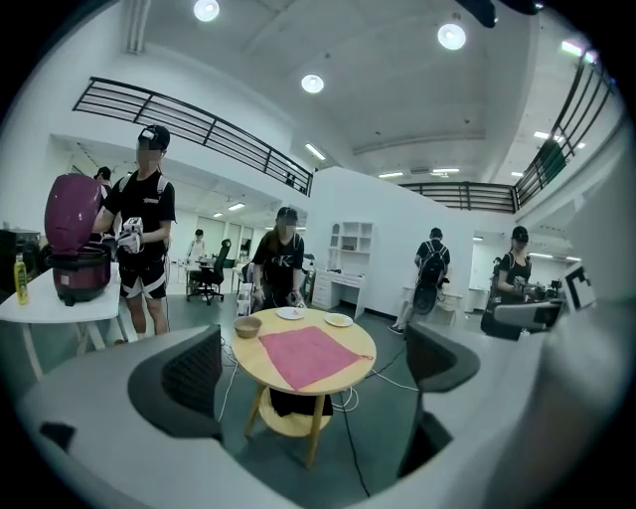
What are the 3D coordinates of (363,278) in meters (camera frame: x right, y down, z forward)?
(0.886, 0.488, 2.733)

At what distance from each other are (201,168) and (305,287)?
127.66 inches

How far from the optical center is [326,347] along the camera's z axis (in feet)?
1.687

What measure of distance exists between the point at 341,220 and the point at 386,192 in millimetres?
1175

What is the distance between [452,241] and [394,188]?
1569 millimetres

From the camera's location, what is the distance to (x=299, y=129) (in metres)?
3.755

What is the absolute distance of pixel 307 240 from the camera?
3984 mm

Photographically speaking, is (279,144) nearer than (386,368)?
No

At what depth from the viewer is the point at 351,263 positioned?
319.2 cm

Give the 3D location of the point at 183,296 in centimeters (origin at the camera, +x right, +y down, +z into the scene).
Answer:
(-238.4, 78.5, 210.6)

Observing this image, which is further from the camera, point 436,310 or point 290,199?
point 290,199

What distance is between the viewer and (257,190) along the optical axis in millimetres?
3098

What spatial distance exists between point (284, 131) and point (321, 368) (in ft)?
16.611

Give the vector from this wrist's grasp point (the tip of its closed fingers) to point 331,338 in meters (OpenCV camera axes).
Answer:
(0.056, 0.310, 0.473)

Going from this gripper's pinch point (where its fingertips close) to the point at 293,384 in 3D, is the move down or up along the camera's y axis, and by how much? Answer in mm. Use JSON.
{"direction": "down", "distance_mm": 295}

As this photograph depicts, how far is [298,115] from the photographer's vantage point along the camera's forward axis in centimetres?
342.9

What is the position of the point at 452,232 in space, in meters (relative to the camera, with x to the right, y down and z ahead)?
(2.481, -0.382, 2.157)

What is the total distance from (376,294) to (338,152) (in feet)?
16.950

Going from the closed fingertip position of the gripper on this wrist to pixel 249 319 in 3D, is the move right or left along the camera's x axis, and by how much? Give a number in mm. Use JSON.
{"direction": "left", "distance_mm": 288}

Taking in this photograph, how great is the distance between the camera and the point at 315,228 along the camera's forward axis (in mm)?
3866

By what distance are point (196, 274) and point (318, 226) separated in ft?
9.530

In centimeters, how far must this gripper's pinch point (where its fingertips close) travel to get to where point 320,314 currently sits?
78.0

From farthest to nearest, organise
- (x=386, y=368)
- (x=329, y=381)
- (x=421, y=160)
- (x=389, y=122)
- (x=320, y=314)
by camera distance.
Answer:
1. (x=421, y=160)
2. (x=389, y=122)
3. (x=386, y=368)
4. (x=320, y=314)
5. (x=329, y=381)

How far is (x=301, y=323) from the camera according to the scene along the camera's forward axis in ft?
2.271

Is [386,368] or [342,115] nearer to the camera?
[386,368]

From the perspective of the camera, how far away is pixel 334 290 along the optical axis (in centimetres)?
307.4

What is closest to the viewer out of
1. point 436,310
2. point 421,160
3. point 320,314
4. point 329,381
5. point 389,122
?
point 329,381
